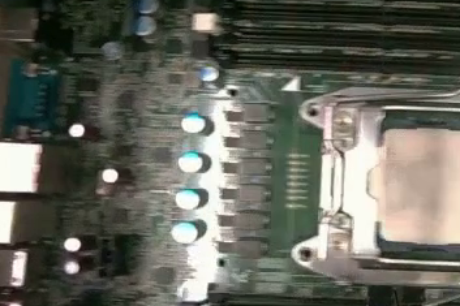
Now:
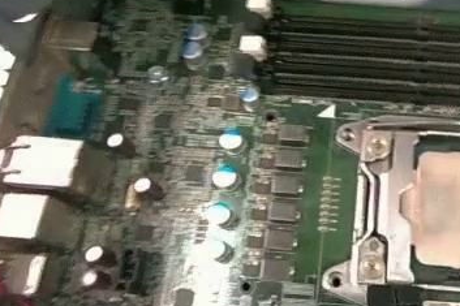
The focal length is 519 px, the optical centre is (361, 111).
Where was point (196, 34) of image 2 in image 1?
[147, 7]
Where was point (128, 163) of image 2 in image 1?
[95, 147]
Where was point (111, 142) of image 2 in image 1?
[73, 132]
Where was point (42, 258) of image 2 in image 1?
[23, 253]
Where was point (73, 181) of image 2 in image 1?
[38, 186]
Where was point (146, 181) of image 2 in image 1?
[113, 172]
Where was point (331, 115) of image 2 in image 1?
[295, 88]
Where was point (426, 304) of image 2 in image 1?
[391, 273]
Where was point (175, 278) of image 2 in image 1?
[154, 256]
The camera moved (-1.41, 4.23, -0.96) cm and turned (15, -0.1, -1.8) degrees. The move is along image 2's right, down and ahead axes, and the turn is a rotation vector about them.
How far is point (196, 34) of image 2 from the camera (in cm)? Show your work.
Match in image 1: (147, 7)
Lens distortion: small
Without the rotation = (147, 7) rotated by (-15, 0.1, 1.8) degrees = (153, 138)
Parallax in y = 138 - 34 = 104 px
Pixels from centre = 138 - 111 = 27 px
Depth = (focal length * move down - pixels from centre * move ahead) / parallax = (519 * 4.23 - 27 * (-0.96)) / 104 = (2195.37 - (-25.92)) / 104 = 2221.29 / 104 = 21.4 cm
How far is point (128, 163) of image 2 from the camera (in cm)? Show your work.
Match in image 1: (95, 147)
Lens distortion: small
Without the rotation = (95, 147) rotated by (-15, 0.1, 1.8) degrees = (79, 280)
Parallax in y = 280 - 163 = 117 px
Pixels from centre = 280 - 111 = 169 px
Depth = (focal length * move down - pixels from centre * move ahead) / parallax = (519 * 4.23 - 169 * (-0.96)) / 117 = (2195.37 - (-162.24)) / 117 = 2357.61 / 117 = 20.2 cm
